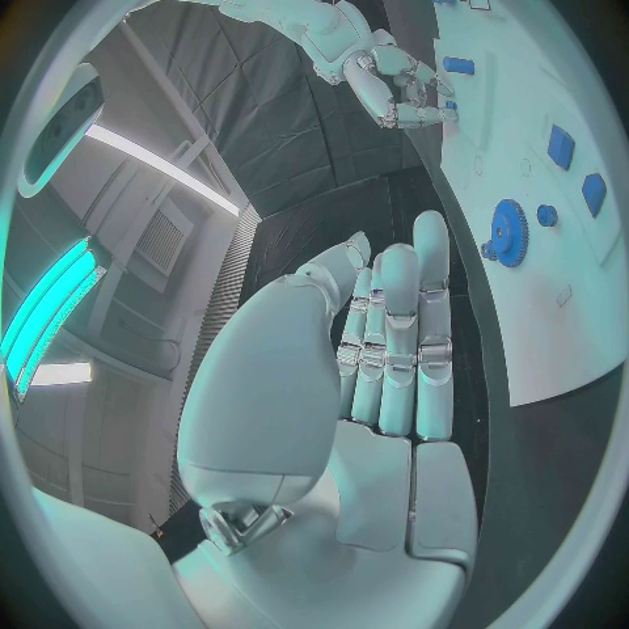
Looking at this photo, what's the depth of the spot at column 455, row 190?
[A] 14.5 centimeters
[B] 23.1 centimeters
B

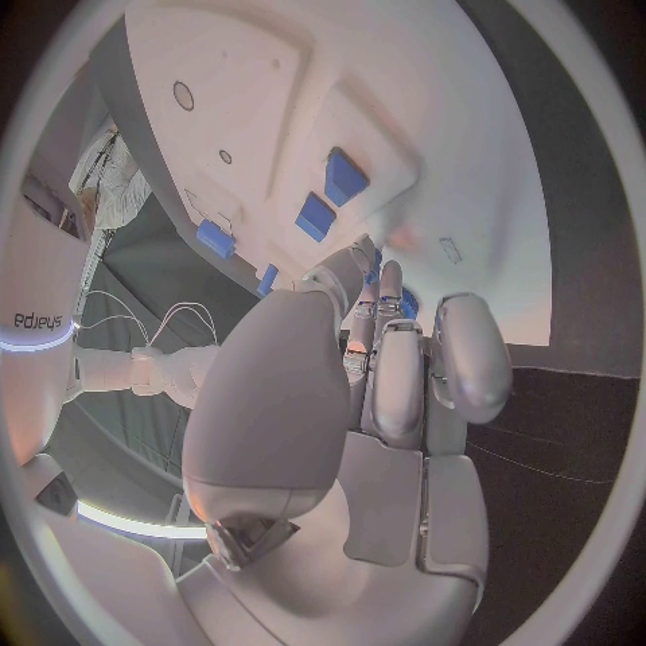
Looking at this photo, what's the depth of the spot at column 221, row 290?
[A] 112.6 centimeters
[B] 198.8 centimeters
A

